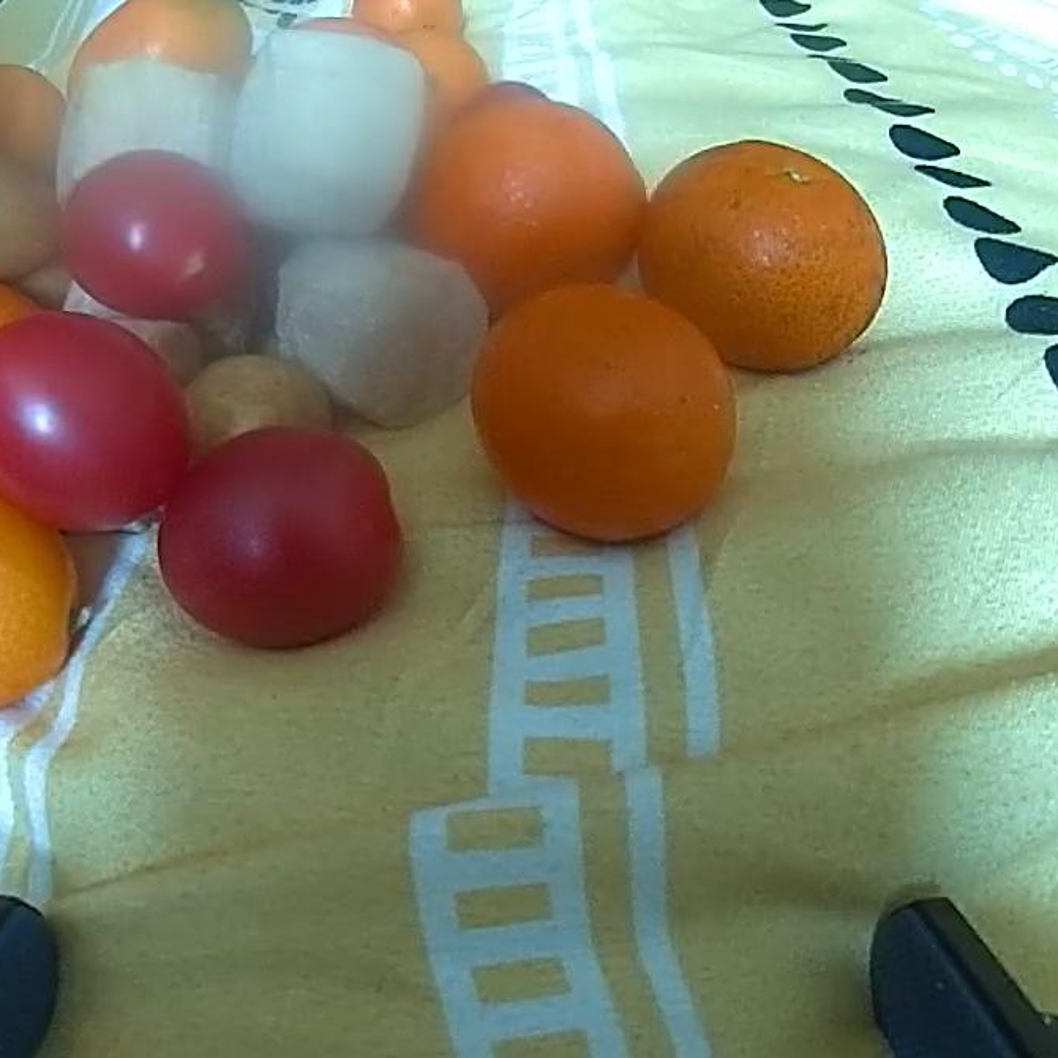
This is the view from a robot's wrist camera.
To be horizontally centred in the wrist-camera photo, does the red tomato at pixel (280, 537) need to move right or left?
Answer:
right
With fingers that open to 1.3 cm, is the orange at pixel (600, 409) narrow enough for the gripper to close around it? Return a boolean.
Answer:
false
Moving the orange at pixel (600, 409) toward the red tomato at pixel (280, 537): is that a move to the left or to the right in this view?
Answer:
left
